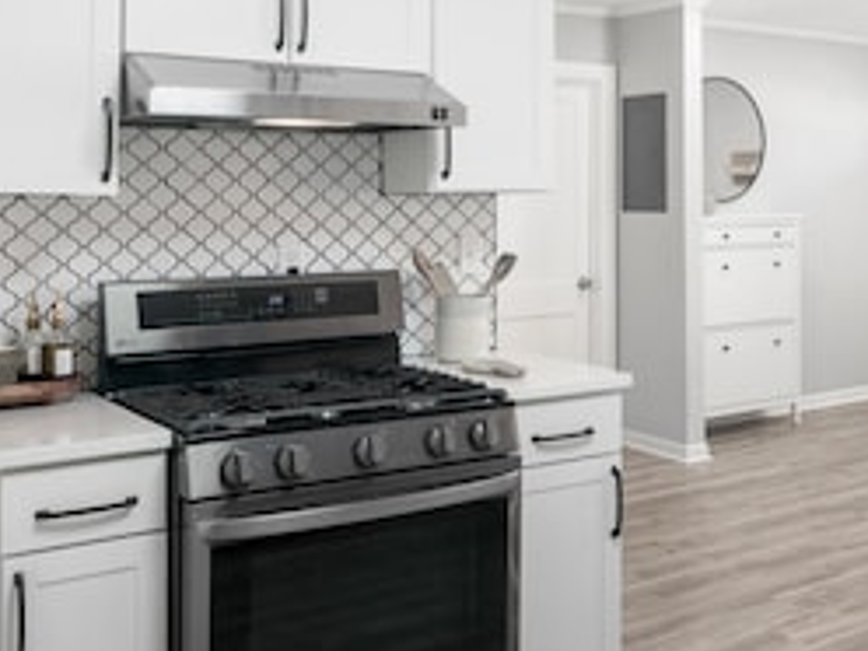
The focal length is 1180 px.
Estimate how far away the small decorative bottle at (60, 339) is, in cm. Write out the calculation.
Opposite edges: (58, 299), (58, 379)
True span ~ 18.3 cm
Apparent span = 379 - 299 = 80 px
Distance = focal length * true span / apparent span = 1180 * 18.3 / 80 = 269.9 cm
